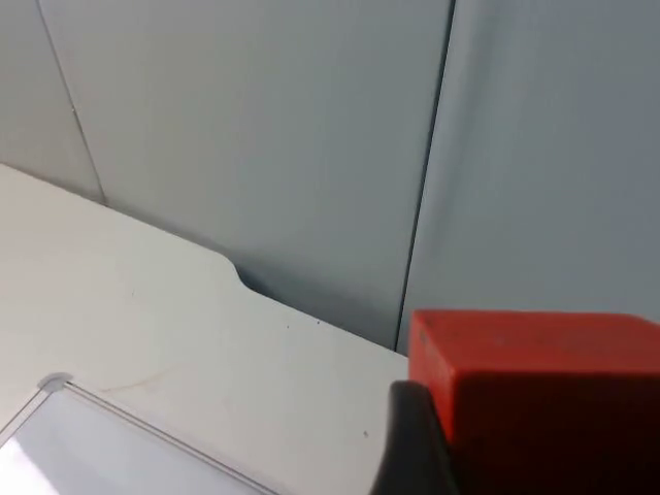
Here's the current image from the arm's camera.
the red cube near 547,403 distance to camera = 3.8 in.
the point at 174,109 distance from lens = 24.1 in.
viewer distance to the point at 378,205 = 22.3 in.
lens-to-point at 419,186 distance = 20.7 in.
distance camera to the point at 274,460 = 22.2 in.
the point at 274,460 to the red cube near 547,403 straight line = 19.6 in.
depth of the point at 292,368 = 24.9 in.
